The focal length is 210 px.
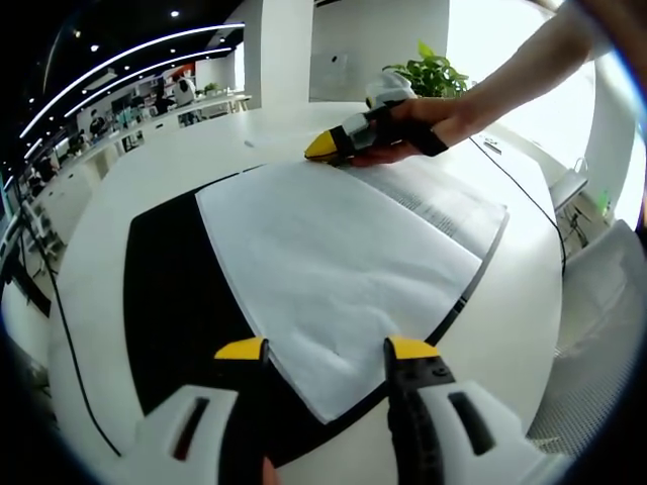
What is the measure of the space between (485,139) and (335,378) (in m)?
1.340

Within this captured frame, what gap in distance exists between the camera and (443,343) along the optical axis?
123 millimetres

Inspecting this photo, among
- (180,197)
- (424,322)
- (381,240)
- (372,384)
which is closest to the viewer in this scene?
(372,384)

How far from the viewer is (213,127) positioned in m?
0.569

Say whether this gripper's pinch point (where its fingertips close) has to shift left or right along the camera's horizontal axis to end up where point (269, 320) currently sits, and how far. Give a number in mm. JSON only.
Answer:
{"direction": "left", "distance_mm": 42}

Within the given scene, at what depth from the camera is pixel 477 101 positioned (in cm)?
17.4

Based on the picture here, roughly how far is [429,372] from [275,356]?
0.288 ft

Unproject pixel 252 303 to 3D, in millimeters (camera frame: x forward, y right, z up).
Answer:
(142, -53, -43)

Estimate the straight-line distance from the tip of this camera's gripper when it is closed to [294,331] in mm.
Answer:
27

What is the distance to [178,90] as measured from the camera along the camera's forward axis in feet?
8.393

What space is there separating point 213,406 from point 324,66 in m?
3.764

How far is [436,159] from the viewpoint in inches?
15.64

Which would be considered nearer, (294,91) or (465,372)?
(465,372)

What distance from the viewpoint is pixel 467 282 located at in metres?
0.153

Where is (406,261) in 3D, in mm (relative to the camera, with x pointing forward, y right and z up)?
(169, 67, -15)

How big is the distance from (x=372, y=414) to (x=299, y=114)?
2.678 feet

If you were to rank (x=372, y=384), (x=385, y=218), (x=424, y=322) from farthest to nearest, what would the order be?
(x=385, y=218)
(x=424, y=322)
(x=372, y=384)

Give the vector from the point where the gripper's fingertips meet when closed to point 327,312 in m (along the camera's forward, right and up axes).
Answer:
(0.023, -0.003, 0.011)

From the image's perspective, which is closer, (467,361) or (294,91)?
(467,361)

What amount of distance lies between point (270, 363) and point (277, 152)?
34.7 cm

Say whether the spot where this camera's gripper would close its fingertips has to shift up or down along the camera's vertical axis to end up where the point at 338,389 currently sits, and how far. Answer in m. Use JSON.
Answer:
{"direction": "down", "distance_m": 0.025}

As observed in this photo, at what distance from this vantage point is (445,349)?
0.120 meters

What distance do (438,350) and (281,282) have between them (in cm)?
12.5

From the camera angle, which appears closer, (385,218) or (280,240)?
(280,240)

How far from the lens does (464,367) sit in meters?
0.108

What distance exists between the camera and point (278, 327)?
12.9cm

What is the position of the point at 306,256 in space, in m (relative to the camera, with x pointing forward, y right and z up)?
(0.174, -0.016, -0.011)
